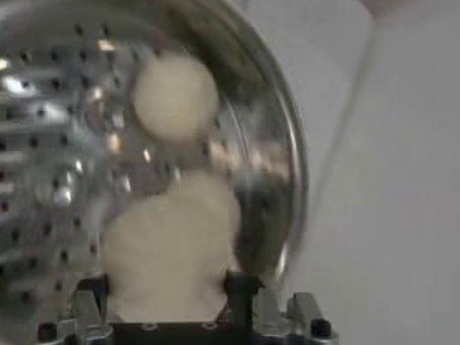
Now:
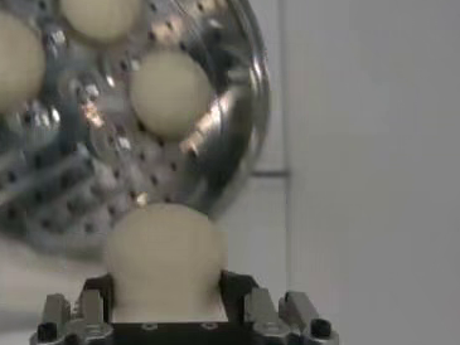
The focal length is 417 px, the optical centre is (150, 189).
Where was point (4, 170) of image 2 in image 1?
[11, 226]
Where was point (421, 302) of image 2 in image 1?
out of view
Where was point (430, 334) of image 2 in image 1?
out of view
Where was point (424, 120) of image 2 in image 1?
[424, 333]
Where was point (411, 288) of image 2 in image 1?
out of view
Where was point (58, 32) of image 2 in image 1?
[121, 113]
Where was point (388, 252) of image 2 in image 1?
out of view
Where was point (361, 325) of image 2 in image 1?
out of view
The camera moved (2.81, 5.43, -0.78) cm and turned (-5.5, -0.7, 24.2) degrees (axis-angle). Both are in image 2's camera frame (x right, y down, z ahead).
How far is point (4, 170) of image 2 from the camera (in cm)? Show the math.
Same point in image 1: (11, 226)
Lens distortion: small
Corrected for the turn = (11, 226) rotated by (5.5, 0.7, -24.2) degrees = (37, 239)
Parallax in y = 239 - 170 = 69 px
Pixels from centre = 239 - 189 = 50 px
Depth = (focal length · move down - pixels from centre · move ahead) / parallax = (417 · 5.43 - 50 · (-0.78)) / 69 = (2264.31 - (-39)) / 69 = 2303.31 / 69 = 33.4 cm
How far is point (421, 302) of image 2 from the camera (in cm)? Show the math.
Same point in image 1: out of view, so can't triangulate
Depth ≈ 41.7 cm
